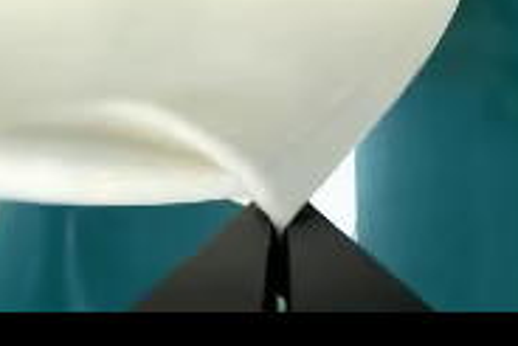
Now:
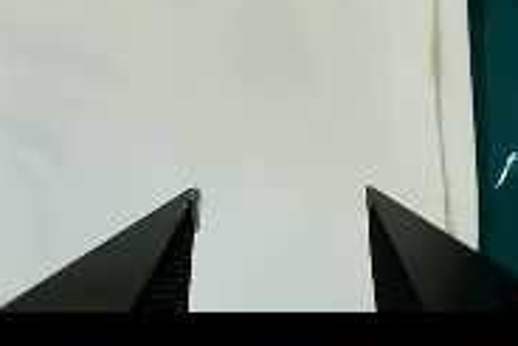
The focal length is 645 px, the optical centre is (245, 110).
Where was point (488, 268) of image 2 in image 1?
on the gripper
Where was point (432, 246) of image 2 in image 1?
on the gripper
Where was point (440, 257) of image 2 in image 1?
on the gripper
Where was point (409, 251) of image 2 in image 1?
on the gripper
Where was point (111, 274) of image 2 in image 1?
on the gripper
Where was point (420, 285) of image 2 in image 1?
on the gripper
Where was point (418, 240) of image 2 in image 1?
on the gripper
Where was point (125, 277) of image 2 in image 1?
on the gripper
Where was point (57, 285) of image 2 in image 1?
on the gripper
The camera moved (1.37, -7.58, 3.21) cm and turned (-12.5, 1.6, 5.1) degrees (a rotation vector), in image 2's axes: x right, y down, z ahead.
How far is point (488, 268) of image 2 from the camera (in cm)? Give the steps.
In image 1: it moves with the camera, so can't triangulate
Estimated depth: about 11.9 cm
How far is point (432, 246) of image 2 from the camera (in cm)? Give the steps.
In image 1: it moves with the camera, so can't triangulate
Estimated depth: about 12.9 cm
